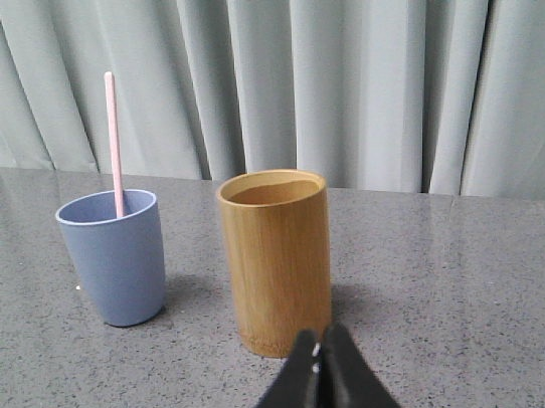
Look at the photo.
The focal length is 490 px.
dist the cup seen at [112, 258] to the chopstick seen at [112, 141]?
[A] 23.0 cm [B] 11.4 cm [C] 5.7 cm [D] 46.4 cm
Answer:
[B] 11.4 cm
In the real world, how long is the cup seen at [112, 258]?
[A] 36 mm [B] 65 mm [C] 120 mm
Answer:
[C] 120 mm
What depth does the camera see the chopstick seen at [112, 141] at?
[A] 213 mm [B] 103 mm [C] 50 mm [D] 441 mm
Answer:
[D] 441 mm
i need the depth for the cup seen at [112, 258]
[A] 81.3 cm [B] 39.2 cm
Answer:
[B] 39.2 cm
